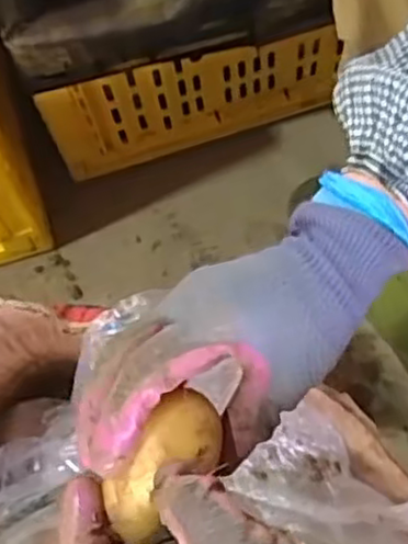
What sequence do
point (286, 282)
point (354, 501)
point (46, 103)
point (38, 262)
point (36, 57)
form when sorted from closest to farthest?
point (286, 282) < point (354, 501) < point (36, 57) < point (46, 103) < point (38, 262)

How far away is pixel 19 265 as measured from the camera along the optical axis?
2.527 feet

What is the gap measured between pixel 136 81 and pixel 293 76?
0.17 metres

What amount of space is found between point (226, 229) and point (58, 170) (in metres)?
0.18

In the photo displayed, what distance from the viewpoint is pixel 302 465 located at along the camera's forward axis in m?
0.47

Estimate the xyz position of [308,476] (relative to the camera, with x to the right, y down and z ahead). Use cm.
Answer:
(6.6, 12.8, 46.9)

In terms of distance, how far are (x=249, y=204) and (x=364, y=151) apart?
425 millimetres

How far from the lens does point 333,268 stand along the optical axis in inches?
13.59

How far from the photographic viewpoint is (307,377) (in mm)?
347

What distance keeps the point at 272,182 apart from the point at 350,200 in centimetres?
44.1

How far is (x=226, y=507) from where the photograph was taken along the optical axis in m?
0.29

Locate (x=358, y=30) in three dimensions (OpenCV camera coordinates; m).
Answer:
(0.090, -0.140, 0.446)

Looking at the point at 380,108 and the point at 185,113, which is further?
the point at 185,113

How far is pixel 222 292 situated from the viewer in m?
0.34

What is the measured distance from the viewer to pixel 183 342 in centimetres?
32.0

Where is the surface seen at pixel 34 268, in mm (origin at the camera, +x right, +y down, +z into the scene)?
(-169, -3, 769)

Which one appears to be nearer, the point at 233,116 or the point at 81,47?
the point at 81,47

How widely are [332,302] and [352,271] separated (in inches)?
0.69

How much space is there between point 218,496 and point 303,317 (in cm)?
8.9

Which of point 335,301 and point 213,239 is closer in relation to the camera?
point 335,301

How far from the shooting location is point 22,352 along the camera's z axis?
58.0cm

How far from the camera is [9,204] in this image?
685mm

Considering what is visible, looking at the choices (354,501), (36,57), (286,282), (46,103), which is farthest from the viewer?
(46,103)
